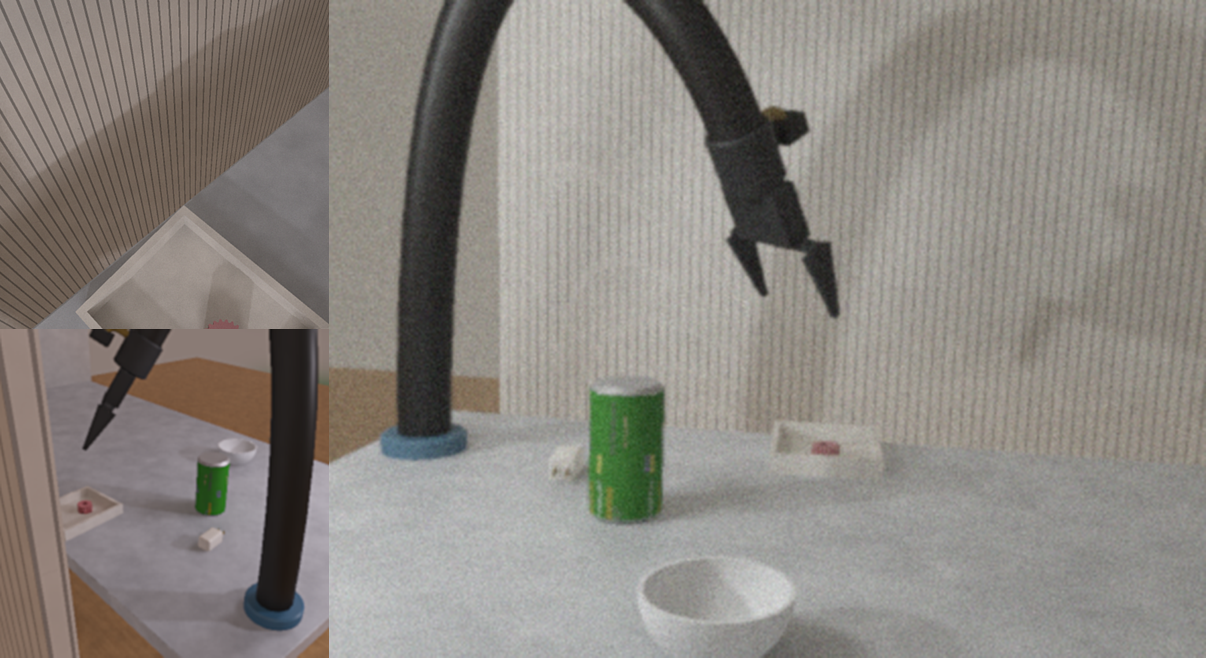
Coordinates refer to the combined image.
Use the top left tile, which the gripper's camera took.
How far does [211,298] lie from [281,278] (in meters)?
0.06

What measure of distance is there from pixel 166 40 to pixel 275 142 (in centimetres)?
21.1

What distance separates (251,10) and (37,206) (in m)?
0.41

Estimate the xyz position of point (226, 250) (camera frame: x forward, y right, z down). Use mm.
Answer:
(340, 47, 66)

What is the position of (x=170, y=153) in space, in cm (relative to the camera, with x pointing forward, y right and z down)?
(75.4, 1.0, -1.9)

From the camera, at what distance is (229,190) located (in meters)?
0.39

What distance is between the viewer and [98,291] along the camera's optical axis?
0.33m

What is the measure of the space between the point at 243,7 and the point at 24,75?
1.111ft

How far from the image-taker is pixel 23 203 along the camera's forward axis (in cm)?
55.8

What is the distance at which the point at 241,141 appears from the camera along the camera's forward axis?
95.2 cm

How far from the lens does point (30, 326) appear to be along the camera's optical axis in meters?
0.83

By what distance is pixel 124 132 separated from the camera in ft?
2.01

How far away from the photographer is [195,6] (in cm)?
53.9

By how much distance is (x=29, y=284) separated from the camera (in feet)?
2.34
